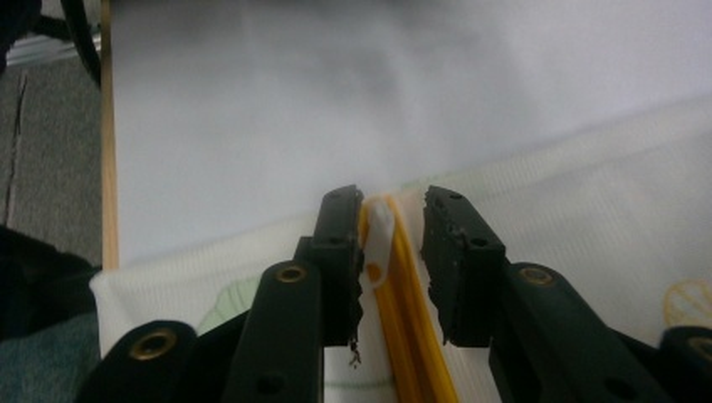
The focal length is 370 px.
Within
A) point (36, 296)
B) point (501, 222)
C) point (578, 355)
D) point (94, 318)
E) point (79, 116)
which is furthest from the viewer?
point (79, 116)

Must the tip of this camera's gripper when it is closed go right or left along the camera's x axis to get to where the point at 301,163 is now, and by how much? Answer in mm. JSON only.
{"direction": "left", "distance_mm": 29}

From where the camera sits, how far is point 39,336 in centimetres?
21.5

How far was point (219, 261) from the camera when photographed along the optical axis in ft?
0.40

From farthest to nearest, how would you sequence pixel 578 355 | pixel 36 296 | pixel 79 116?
pixel 79 116 > pixel 36 296 > pixel 578 355

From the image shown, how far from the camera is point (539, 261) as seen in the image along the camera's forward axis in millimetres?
108

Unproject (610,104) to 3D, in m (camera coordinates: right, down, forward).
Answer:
(0.092, -0.035, 0.131)

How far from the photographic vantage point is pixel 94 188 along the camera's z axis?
0.88 m

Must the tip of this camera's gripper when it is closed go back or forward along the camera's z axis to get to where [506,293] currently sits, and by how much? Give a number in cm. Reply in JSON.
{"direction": "back", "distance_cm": 4.7}

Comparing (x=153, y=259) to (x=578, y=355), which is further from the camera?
(x=153, y=259)

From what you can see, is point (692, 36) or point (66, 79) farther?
point (66, 79)

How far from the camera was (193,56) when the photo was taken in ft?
0.51

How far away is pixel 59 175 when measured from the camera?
35.57 inches

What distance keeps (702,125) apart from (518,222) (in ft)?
0.24

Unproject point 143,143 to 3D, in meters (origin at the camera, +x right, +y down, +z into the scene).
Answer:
(-0.083, -0.023, 0.143)

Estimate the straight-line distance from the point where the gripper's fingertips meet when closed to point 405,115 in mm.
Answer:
47

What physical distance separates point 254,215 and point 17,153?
1.17 m

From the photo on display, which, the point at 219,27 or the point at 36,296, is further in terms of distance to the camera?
the point at 36,296

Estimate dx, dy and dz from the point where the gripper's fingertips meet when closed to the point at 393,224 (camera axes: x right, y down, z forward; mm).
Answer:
(2, 0, -11)

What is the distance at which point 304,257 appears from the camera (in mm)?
71

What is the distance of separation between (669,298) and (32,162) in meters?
1.23

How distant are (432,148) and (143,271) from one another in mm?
107

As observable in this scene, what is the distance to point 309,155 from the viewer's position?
0.442 ft

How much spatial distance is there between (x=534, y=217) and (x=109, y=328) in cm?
13.0

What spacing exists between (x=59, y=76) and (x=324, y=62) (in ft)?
4.00

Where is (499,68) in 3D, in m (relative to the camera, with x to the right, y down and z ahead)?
(0.056, -0.051, 0.140)

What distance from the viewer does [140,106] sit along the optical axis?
5.89 inches
